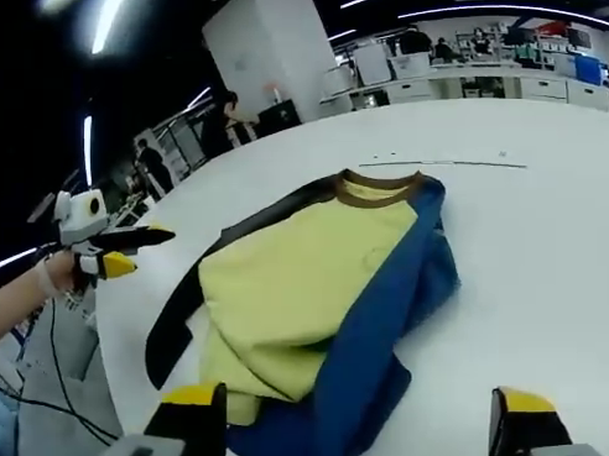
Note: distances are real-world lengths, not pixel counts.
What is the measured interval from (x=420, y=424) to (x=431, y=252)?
0.122m

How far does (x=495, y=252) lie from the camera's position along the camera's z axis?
18.9 centimetres

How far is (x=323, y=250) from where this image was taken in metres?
0.284

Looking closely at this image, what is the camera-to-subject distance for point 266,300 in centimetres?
22.5

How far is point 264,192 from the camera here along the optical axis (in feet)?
1.917

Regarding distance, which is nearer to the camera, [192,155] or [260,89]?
[260,89]

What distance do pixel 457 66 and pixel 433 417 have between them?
502.9 cm

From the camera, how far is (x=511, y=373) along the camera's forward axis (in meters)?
0.106

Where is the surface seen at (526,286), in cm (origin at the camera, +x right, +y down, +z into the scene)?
(17.4, 4.0, 14.8)

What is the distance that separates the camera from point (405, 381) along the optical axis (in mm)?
138

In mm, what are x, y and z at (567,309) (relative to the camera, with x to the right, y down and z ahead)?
(191, 53, 111)

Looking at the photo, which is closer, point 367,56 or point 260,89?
point 367,56

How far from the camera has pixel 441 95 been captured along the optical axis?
206.7 centimetres

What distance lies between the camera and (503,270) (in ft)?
0.563

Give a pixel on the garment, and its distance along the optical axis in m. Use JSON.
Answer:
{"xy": [297, 284], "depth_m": 0.235}

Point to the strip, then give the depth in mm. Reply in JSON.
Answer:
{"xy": [446, 163], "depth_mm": 364}

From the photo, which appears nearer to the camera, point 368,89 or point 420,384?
point 420,384

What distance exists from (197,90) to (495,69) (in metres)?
5.229

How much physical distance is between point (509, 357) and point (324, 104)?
2.932 meters
